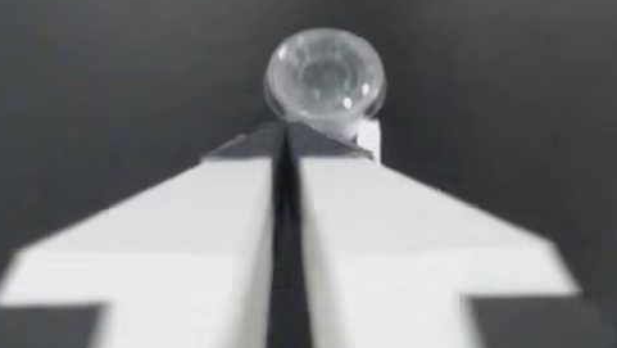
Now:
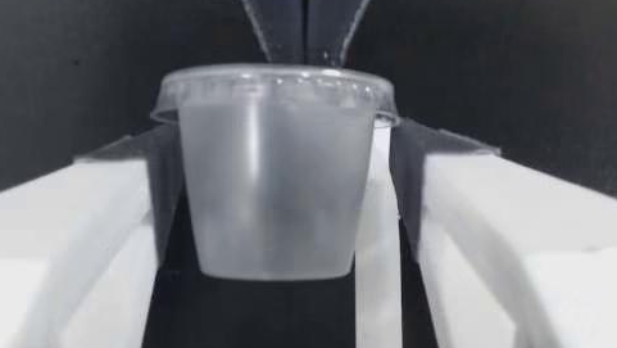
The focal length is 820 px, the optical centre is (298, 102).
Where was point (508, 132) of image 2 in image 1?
[430, 125]
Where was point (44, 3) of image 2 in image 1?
[206, 67]
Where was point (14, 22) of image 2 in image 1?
[192, 75]
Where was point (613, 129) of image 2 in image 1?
[480, 123]
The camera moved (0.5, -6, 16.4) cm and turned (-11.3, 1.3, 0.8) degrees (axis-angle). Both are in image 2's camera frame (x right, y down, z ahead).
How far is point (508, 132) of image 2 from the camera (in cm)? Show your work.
Match in image 1: (430, 125)
Lens distortion: small
With the camera's turn undone = (430, 125) rotated by (11.3, -1.3, -0.8) degrees = (412, -40)
Disparity in y = -40 - 132 = -172 px
Pixels from centre = -40 - 102 = -142 px
Depth = (focal length · move down - pixels from centre · move ahead) / disparity = (820 · (-6) - (-142) · 16.4) / (-172) = (-4920 - (-2328.8)) / (-172) = -2591.2 / (-172) = 15.1 cm
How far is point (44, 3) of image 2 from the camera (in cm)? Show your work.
Match in image 1: (206, 67)
Lens distortion: small
With the camera's turn undone = (206, 67) rotated by (11.3, -1.3, -0.8) degrees = (183, -97)
Disparity in x = 183 - 44 = 139 px
Pixels from centre = 183 - 298 = -115 px
Depth = (focal length · move right - pixels from centre · move ahead) / disparity = (820 · 0.5 - (-115) · 16.4) / 139 = (410 - (-1886)) / 139 = 2296 / 139 = 16.5 cm
